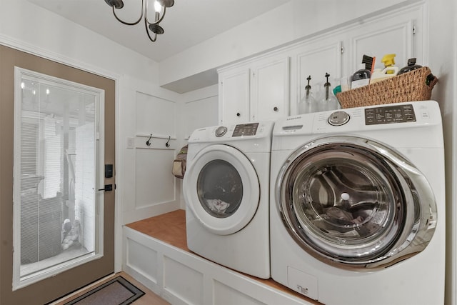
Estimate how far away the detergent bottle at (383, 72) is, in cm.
110.1
